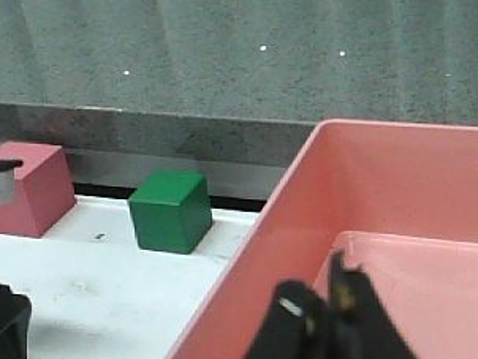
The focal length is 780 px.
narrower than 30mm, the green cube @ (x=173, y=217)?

no

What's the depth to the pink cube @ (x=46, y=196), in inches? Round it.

Approximately 27in.

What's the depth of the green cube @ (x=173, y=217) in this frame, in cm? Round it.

That's 63cm.

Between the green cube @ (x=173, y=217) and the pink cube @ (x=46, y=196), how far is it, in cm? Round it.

It's about 14cm.

